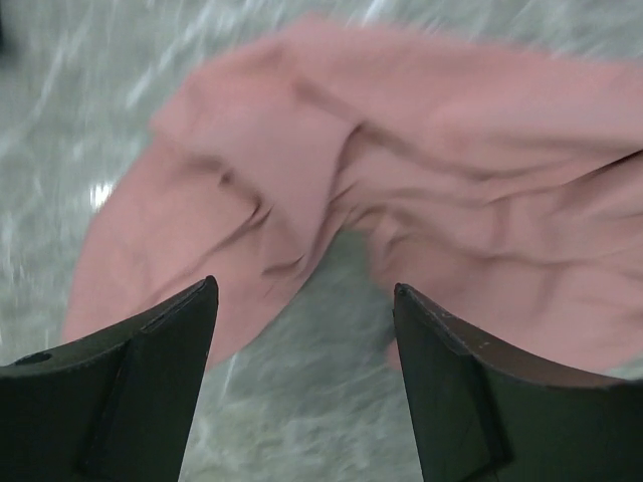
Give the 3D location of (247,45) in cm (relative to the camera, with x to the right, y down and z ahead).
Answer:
(-4.4, -12.1, 23.9)

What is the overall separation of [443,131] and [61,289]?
254mm

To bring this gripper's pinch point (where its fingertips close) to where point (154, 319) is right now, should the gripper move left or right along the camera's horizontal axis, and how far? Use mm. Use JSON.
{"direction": "left", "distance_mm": 37}

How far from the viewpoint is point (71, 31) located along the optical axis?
22.7 centimetres

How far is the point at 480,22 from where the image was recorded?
0.849ft

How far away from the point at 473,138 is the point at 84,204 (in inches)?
9.58

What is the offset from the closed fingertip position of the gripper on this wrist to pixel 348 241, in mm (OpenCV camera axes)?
(24, -19, 101)

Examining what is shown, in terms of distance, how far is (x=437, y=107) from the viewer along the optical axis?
25.5 cm

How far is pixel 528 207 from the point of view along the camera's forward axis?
25.2cm

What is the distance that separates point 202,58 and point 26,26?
9.9 centimetres

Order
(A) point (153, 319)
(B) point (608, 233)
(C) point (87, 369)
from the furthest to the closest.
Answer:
(B) point (608, 233)
(A) point (153, 319)
(C) point (87, 369)

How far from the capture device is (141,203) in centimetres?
23.4

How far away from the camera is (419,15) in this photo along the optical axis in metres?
0.253

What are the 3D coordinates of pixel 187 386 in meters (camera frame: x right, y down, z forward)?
(-0.040, 0.043, 0.118)

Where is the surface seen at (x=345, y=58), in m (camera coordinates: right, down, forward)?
(0.016, -0.117, 0.247)

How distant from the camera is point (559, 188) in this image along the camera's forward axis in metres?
0.244

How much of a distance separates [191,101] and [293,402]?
0.633 ft

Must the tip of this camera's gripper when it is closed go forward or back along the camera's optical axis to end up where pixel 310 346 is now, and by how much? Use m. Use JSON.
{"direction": "forward", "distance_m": 0.099}

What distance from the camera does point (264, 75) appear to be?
23.8 cm

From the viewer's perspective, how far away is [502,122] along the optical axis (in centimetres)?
24.8

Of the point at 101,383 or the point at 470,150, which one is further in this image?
the point at 470,150

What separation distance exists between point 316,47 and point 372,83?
0.041 meters

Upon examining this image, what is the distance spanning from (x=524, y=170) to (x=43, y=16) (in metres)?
0.301

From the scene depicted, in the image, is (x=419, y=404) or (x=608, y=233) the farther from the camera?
(x=608, y=233)

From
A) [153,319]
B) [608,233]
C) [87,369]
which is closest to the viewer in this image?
[87,369]

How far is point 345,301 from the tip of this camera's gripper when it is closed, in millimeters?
106

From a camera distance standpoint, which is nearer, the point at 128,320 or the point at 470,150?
the point at 128,320
